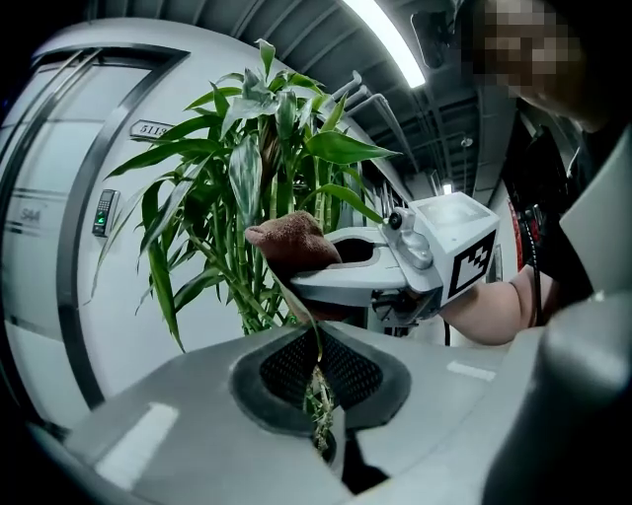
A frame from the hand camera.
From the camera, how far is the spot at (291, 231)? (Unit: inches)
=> About 4.2 inches.
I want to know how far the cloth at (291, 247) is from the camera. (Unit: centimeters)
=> About 11.0 centimeters.
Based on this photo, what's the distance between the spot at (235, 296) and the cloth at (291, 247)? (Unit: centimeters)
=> About 27.4 centimeters.
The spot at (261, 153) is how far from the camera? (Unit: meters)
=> About 0.206 meters.
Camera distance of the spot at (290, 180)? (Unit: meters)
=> About 0.289 meters.
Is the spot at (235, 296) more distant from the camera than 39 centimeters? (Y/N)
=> N.
